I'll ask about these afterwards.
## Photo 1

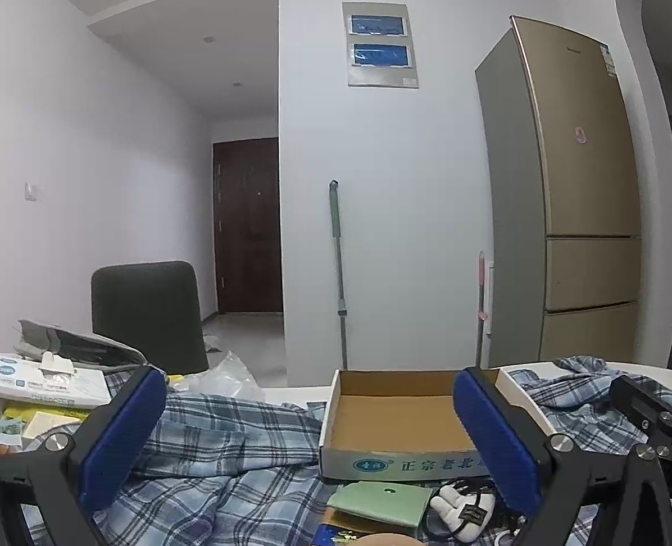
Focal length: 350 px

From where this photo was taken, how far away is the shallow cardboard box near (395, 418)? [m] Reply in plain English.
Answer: The shallow cardboard box near (395, 418) has a depth from the camera of 0.40m.
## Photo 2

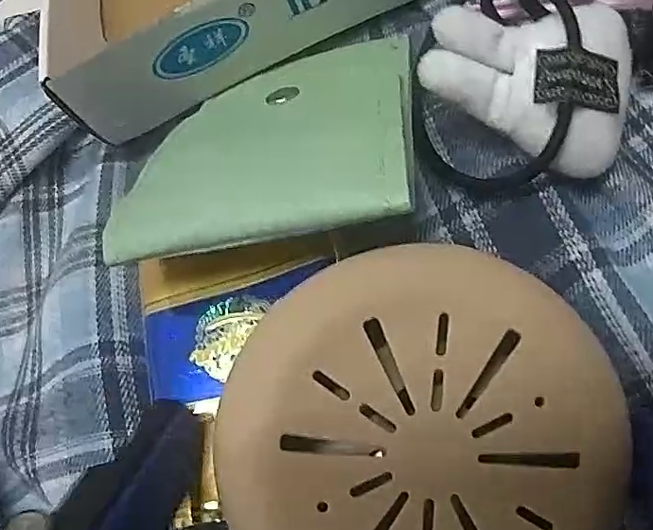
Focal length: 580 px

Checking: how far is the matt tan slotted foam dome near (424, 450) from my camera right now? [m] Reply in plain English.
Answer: The photo places the matt tan slotted foam dome near (424, 450) at a depth of 0.10m.
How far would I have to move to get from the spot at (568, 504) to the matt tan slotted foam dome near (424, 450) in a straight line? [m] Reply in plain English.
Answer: The Euclidean distance from the spot at (568, 504) to the matt tan slotted foam dome near (424, 450) measures 0.03m.
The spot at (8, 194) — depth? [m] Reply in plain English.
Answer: Looking through the camera, the spot at (8, 194) is about 0.19m away.
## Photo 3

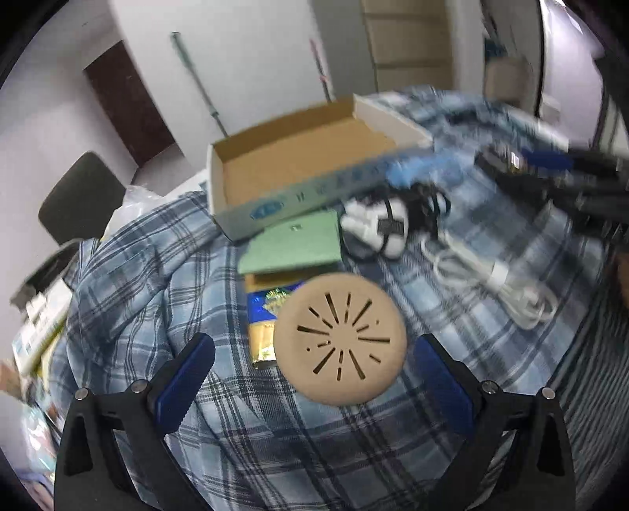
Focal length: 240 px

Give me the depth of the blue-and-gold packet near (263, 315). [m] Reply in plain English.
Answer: The blue-and-gold packet near (263, 315) has a depth from the camera of 0.16m.
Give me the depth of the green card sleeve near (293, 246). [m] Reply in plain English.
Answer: Seen from the camera, the green card sleeve near (293, 246) lies at a depth of 0.17m.
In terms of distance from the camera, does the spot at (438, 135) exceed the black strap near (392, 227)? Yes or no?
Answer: Yes
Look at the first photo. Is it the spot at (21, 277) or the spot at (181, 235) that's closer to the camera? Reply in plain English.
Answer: Comparing the spot at (21, 277) and the spot at (181, 235), the smaller distance from the camera belongs to the spot at (21, 277).
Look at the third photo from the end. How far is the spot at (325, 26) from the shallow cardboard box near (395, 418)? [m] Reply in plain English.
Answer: A straight line from the spot at (325, 26) to the shallow cardboard box near (395, 418) would be 1.68m long.
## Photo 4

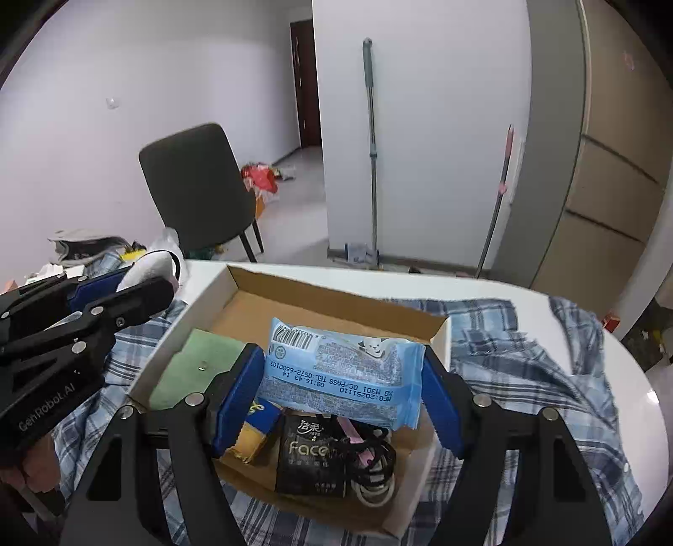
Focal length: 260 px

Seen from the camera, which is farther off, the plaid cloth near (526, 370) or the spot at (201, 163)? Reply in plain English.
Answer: Measured from the camera, the farther of the plaid cloth near (526, 370) and the spot at (201, 163) is the spot at (201, 163).
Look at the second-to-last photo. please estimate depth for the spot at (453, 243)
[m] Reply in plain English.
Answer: The photo places the spot at (453, 243) at a depth of 0.15m.
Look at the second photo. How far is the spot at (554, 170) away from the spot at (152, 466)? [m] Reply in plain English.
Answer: The distance from the spot at (554, 170) to the spot at (152, 466) is 0.11m.
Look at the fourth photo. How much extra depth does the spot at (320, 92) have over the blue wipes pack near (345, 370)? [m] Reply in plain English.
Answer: The spot at (320, 92) sits deeper in the scene than the blue wipes pack near (345, 370), by 0.84m.
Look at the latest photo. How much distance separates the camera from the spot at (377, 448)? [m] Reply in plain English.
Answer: Relative to the camera, the spot at (377, 448) sits at a depth of 0.15m.
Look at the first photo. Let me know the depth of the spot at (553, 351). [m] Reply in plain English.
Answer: From the lens, the spot at (553, 351) is about 1.02m away.
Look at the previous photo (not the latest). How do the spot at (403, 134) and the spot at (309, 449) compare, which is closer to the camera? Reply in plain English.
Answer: Comparing the spot at (403, 134) and the spot at (309, 449), the smaller distance from the camera belongs to the spot at (309, 449).
